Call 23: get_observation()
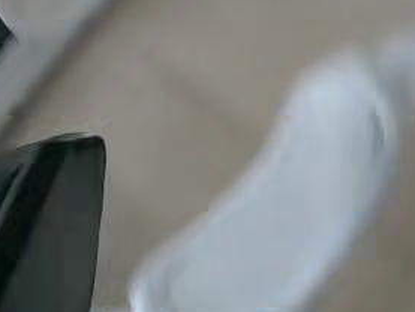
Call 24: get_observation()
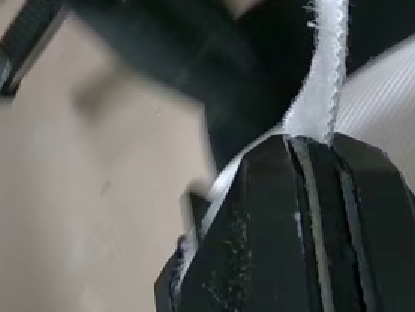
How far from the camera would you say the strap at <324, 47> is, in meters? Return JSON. {"result_m": 0.085}
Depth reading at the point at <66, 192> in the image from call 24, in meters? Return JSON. {"result_m": 0.195}
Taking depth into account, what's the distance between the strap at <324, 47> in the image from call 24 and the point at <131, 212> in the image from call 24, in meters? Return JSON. {"result_m": 0.110}
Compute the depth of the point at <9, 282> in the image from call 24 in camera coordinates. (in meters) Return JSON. {"result_m": 0.195}
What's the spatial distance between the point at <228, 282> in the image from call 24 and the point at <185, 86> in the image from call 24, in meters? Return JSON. {"result_m": 0.096}
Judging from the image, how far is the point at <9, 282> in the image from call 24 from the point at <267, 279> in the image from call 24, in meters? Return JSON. {"result_m": 0.153}
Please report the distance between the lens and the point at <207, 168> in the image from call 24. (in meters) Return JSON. {"result_m": 0.175}
